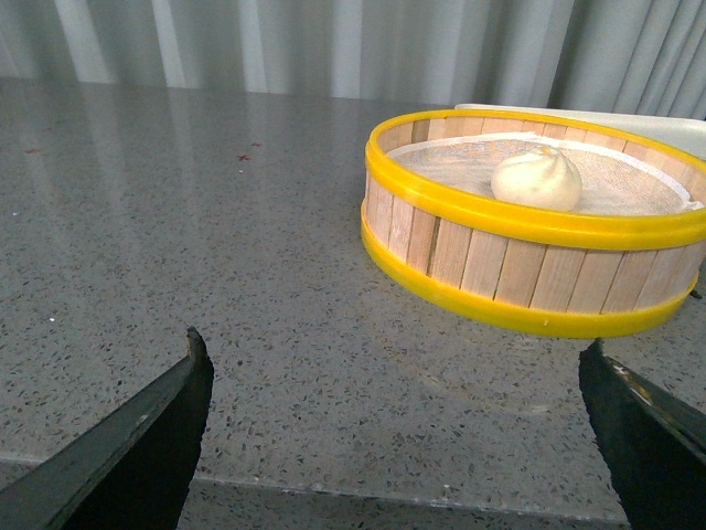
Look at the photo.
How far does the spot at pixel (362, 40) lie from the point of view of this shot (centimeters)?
67.9 cm
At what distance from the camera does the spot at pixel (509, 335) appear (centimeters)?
22.5 cm
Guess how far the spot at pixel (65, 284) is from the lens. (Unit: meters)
0.246 m
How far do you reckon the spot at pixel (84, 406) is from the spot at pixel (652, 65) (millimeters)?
836 mm
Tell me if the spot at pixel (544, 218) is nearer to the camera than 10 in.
Yes
